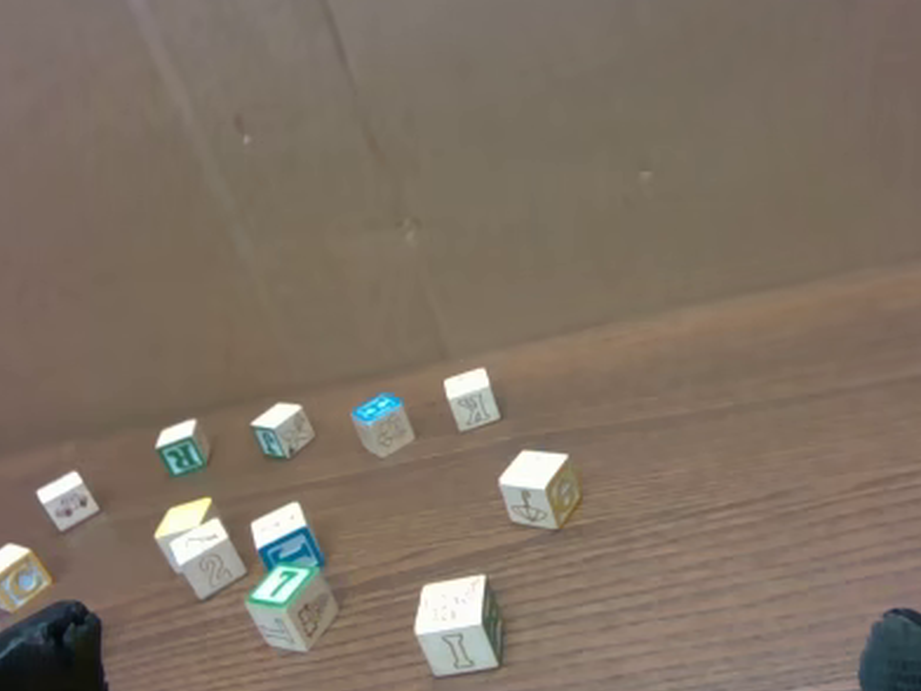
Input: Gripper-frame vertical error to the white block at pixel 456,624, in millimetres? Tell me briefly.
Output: Shift 165 millimetres down.
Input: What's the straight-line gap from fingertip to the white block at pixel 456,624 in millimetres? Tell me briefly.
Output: Approximately 244 millimetres.
